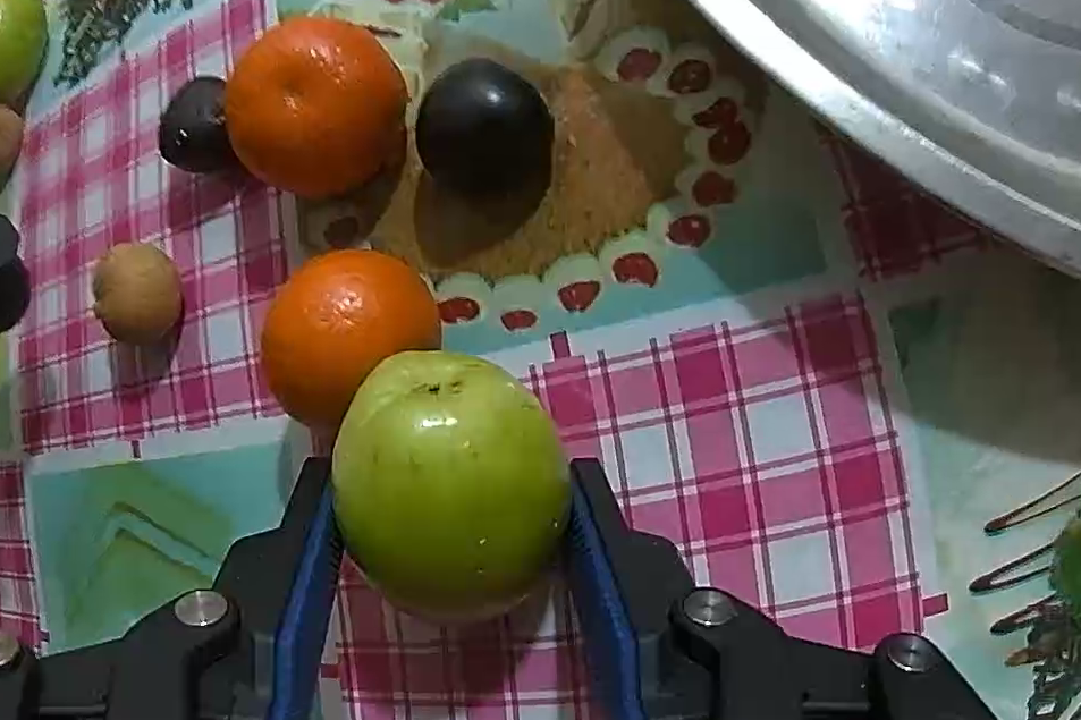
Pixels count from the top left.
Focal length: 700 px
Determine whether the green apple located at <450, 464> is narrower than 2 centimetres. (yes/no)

no

